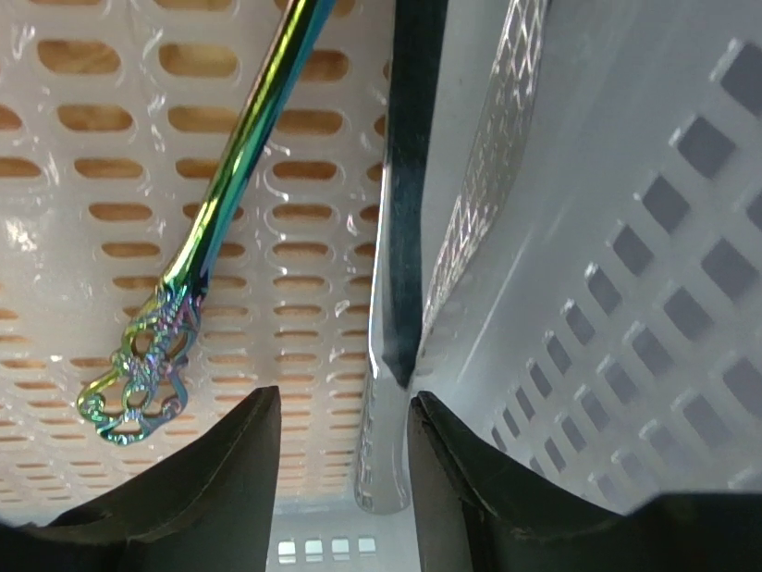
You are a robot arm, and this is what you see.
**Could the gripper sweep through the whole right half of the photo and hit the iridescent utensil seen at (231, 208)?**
no

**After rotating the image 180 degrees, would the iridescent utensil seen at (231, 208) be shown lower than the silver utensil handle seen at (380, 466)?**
yes

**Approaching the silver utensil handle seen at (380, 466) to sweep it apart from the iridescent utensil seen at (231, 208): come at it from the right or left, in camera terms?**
left

